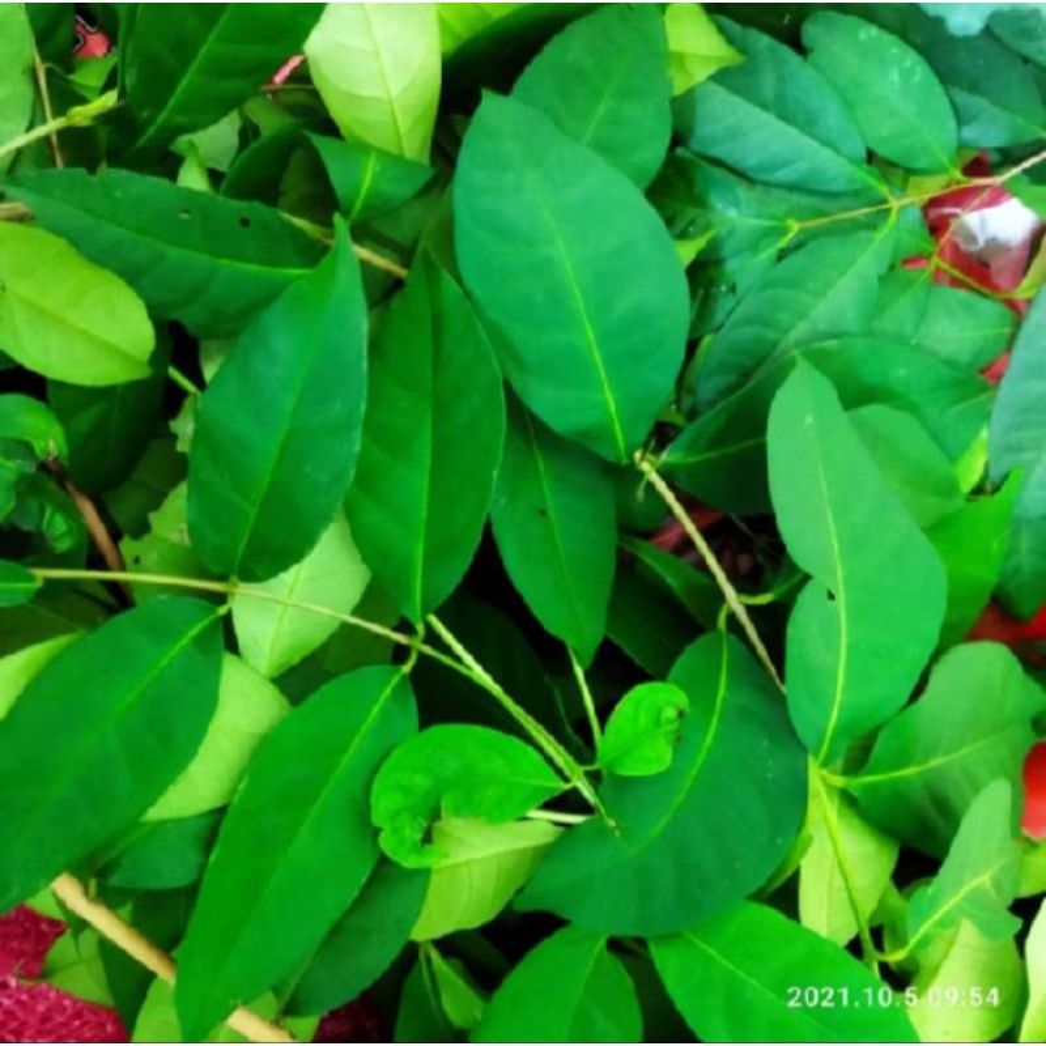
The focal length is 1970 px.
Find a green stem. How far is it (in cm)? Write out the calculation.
Pixel: (711, 565)
Edges: (638, 455), (782, 691)
Size in the image = √((782 - 638)² + (691 - 455)²) = 276 px
Real size ≈ 7.1 cm
Depth = focal length · real size / size in the image = 1970 · 7.1 / 276 = 50.7 cm
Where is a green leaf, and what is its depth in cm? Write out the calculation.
Pixel: (846, 572)
Edges: (811, 368), (870, 728)
Size in the image = √((870 - 811)² + (728 - 368)²) = 365 px
Real size ≈ 8.6 cm
Depth = focal length · real size / size in the image = 1970 · 8.6 / 365 = 46.4 cm
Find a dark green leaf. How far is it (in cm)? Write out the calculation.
Pixel: (569, 279)
Edges: (490, 96), (637, 443)
Size in the image = √((637 - 490)² + (443 - 96)²) = 377 px
Real size ≈ 9.0 cm
Depth = focal length · real size / size in the image = 1970 · 9.0 / 377 = 47.0 cm
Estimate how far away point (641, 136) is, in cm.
49.1
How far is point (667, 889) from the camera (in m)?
0.464
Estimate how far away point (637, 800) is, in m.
0.471
